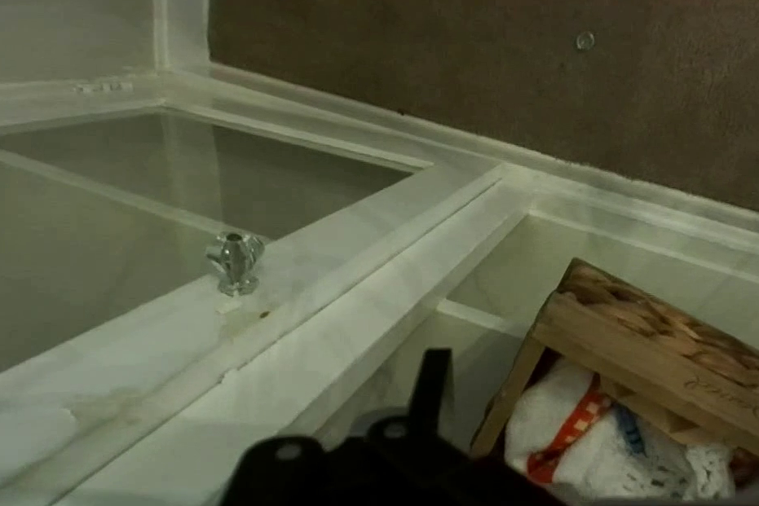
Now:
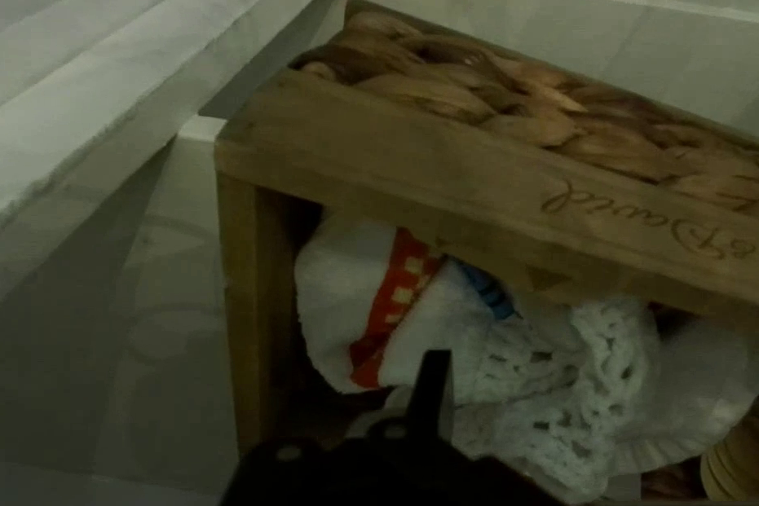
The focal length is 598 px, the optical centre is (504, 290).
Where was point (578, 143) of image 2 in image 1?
[700, 357]
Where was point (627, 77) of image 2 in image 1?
[710, 319]
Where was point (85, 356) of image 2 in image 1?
hidden
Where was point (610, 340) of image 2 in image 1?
[709, 472]
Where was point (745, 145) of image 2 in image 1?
out of view
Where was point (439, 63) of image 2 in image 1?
[623, 300]
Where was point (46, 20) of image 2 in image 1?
[382, 233]
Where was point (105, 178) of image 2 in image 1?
[409, 327]
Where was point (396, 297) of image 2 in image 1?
[577, 426]
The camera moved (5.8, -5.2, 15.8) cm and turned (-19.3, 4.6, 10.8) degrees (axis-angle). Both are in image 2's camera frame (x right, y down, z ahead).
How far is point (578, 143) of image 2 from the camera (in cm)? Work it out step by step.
Same point in image 1: (700, 357)
Lens distortion: small
With the camera's turn undone = (700, 357) rotated by (19.3, -4.6, -10.8) degrees = (643, 121)
Shift in x = 643 − 578 = 65 px
Pixels from centre = 643 − 504 = 139 px
Depth = (focal length × move right − pixels from centre × move ahead) / shift = (598 × 5.8 − 139 × 15.8) / 65 = (3468.4 − 2196.2) / 65 = 1272.2 / 65 = 19.6 cm
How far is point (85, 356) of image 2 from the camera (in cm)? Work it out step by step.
Same point in image 1: hidden, so can't triangulate
Depth by eye ≈ 43.6 cm
